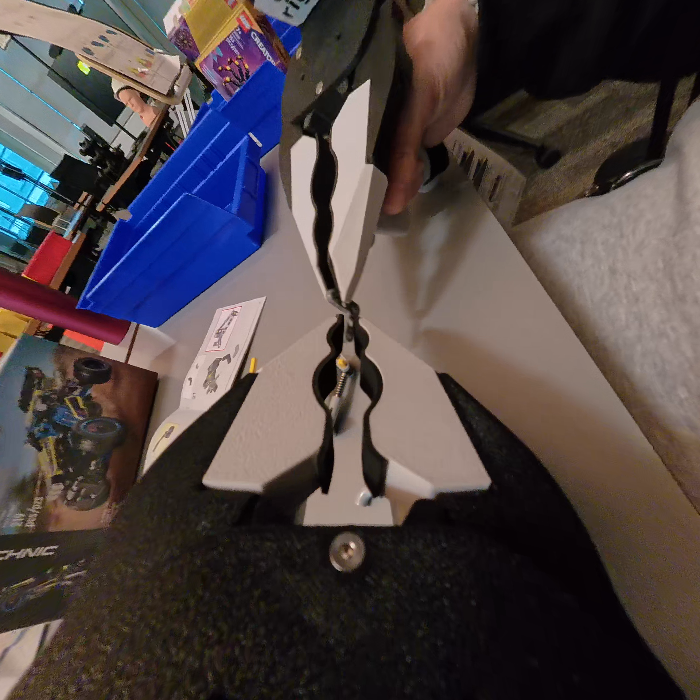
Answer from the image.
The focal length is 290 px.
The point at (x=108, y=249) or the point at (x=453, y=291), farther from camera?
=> the point at (x=108, y=249)
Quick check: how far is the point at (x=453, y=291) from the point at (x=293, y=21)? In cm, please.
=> 18.0 cm
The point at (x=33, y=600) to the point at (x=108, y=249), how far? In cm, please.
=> 47.3 cm
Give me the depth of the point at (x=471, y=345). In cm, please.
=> 17.6 cm
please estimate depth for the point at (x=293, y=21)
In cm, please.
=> 16.5 cm
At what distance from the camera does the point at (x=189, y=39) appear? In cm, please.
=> 49.5 cm
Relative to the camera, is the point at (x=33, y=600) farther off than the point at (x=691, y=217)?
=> yep
